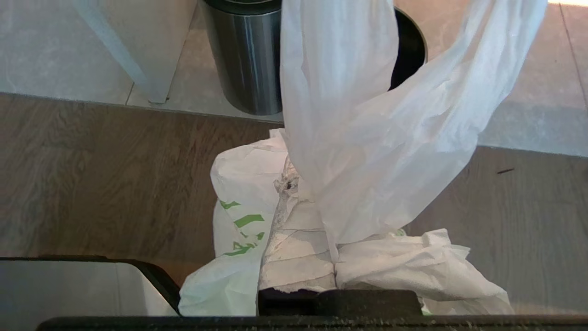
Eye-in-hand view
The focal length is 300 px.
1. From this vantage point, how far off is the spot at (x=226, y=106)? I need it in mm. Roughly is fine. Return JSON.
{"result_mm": 785}
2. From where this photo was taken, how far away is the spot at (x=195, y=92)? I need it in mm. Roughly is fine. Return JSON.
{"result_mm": 798}
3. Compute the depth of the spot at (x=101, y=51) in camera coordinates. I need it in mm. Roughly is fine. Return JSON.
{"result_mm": 845}
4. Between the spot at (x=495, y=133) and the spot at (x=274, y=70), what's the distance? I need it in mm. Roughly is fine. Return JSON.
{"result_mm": 599}
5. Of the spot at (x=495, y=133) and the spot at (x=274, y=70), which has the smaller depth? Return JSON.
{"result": "spot at (x=274, y=70)"}
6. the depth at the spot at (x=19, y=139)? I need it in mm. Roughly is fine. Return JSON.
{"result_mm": 744}
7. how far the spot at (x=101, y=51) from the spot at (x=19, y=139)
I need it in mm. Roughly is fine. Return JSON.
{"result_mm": 314}
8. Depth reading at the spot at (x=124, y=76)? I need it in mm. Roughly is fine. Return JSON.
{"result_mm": 816}
